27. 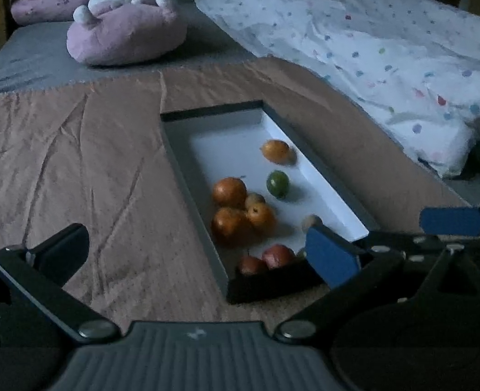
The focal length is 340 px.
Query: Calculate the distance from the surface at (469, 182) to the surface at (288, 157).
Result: Approx. 32.4 cm
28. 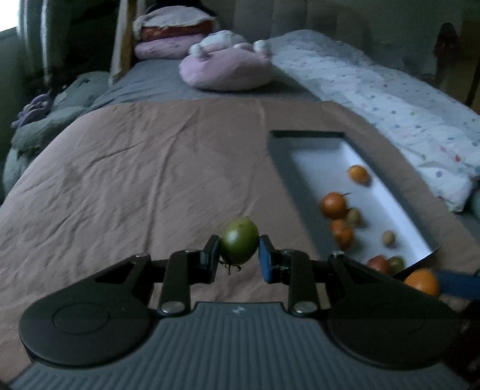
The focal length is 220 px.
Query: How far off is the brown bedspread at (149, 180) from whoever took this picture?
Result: Approx. 32.8 cm
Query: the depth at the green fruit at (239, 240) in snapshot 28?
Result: Approx. 14.2 cm
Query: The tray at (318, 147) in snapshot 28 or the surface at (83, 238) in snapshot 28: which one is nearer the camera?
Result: The surface at (83, 238) in snapshot 28
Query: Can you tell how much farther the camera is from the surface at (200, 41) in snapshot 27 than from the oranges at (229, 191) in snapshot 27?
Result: Approx. 48.9 cm
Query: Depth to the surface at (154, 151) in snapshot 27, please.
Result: Approx. 48.4 cm
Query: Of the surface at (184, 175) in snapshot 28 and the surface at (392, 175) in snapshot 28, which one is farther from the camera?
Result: The surface at (392, 175) in snapshot 28
